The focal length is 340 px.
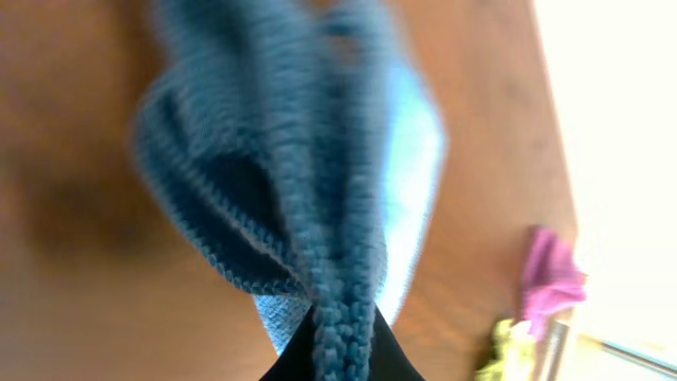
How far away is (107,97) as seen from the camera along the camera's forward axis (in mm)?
103

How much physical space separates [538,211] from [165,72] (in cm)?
53.6

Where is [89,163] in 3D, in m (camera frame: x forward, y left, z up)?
(0.102, 0.076, 0.008)

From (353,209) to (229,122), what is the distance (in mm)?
54

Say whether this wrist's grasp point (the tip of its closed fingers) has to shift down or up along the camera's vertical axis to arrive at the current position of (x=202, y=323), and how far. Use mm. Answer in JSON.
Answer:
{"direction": "down", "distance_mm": 20}

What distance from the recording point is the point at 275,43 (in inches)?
5.05

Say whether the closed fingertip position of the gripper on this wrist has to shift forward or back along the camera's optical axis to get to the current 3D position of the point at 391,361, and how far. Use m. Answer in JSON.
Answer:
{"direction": "back", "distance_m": 0.036}

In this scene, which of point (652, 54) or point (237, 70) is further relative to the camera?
point (652, 54)

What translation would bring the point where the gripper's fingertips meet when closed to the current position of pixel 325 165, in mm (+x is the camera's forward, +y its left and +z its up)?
(15, 4, 42)

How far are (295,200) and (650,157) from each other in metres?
0.639

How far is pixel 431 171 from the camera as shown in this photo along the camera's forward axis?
25.4 centimetres

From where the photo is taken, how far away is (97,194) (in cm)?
10.5

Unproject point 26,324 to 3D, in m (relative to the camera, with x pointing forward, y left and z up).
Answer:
(0.099, 0.091, -0.039)

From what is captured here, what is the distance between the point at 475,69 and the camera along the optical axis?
277 millimetres

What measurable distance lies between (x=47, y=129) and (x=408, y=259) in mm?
218

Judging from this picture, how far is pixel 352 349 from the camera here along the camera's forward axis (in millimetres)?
68

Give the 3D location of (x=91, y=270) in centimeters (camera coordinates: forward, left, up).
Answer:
(10.8, 7.9, -2.5)

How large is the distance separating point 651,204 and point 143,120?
2.638ft

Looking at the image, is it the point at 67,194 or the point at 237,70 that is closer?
the point at 67,194

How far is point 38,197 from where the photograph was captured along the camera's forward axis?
9.5 centimetres

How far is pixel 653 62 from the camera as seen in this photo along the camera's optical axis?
1.286 feet

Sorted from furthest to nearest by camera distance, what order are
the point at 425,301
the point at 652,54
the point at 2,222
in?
the point at 652,54 > the point at 425,301 > the point at 2,222

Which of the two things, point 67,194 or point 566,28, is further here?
point 566,28

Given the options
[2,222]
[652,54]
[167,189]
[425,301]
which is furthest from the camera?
[652,54]

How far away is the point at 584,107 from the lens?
48.0cm

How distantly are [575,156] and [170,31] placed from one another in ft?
2.143

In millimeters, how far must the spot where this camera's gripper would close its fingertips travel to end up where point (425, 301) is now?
213
